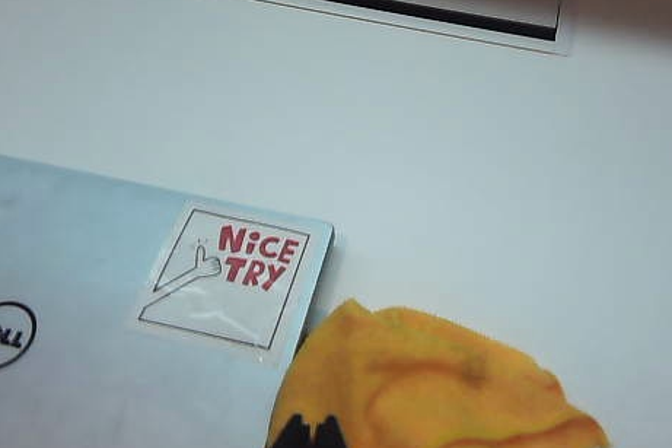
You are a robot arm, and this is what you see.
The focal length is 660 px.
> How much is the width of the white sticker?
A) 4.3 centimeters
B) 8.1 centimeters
B
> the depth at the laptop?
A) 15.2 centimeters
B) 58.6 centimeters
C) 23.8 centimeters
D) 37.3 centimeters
D
